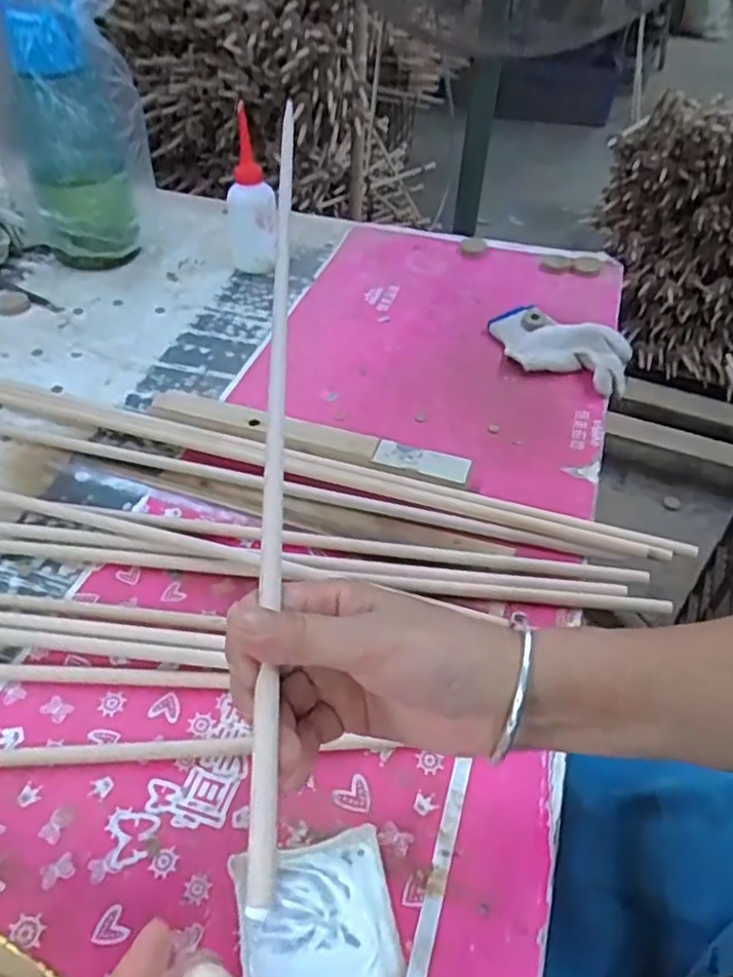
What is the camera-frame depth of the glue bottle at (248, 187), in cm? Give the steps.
Opposite edges: (242, 101), (248, 273)
Real span across the line of sight ≈ 19.9 cm
Span in pixels = √((248 - 242)² + (273 - 101)²) = 172 px
Focal length ≈ 700 px
Distance = focal length × real span / span in pixels = 700 × 19.9 / 172 = 81.0 cm
